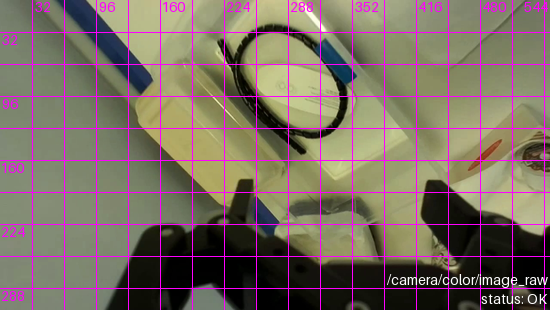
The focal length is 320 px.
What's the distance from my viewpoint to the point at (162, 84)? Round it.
The camera is 44cm from the point at (162, 84).

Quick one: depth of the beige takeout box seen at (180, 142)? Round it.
The depth is 48cm.

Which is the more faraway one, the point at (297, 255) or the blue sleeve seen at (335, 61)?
I'd go with the blue sleeve seen at (335, 61).

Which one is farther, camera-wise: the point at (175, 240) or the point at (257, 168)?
The point at (257, 168), I'd say.

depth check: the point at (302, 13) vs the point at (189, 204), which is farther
That's the point at (189, 204).

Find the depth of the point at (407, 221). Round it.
The point at (407, 221) sits about 53cm away.

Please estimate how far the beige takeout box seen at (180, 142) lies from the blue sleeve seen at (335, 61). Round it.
Best guess: 25cm.

